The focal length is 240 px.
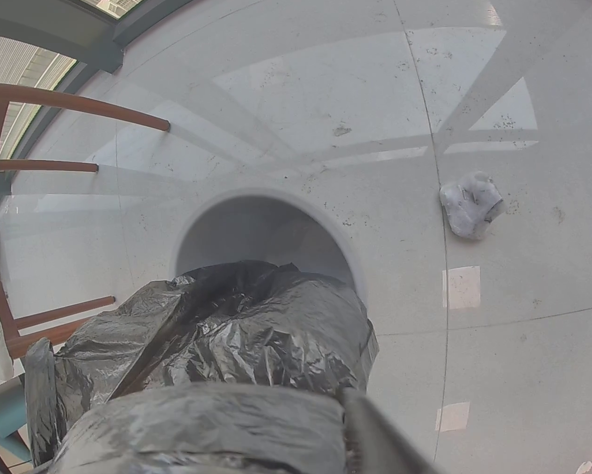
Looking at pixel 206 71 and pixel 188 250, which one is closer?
pixel 188 250

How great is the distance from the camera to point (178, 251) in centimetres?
26.3

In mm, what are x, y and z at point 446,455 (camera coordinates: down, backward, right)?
(528, -379, 367)

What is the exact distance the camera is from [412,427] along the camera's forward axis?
410mm

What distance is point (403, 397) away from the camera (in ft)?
1.368

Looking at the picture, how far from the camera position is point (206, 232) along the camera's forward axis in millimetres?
279

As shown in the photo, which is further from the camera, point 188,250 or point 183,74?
point 183,74

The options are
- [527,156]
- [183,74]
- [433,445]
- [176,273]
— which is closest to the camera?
[176,273]

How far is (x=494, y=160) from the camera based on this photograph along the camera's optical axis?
13.66 inches

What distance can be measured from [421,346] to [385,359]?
78 millimetres

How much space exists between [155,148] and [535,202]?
0.849m

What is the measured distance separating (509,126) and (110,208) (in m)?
1.004

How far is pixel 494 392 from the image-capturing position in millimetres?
350

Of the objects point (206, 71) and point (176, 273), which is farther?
point (206, 71)

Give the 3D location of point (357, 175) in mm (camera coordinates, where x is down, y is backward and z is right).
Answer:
(-112, -428, 108)

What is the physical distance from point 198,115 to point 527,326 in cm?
83.9

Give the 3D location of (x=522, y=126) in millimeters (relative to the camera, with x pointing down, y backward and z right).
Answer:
(-221, -322, 407)

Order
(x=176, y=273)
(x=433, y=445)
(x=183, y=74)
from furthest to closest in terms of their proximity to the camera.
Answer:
(x=183, y=74)
(x=433, y=445)
(x=176, y=273)

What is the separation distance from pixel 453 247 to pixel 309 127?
0.345 metres

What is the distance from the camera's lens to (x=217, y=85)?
50.8cm

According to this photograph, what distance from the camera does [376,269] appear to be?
427 millimetres

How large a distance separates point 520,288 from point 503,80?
0.401 m

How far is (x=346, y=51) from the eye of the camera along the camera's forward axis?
1.368 ft
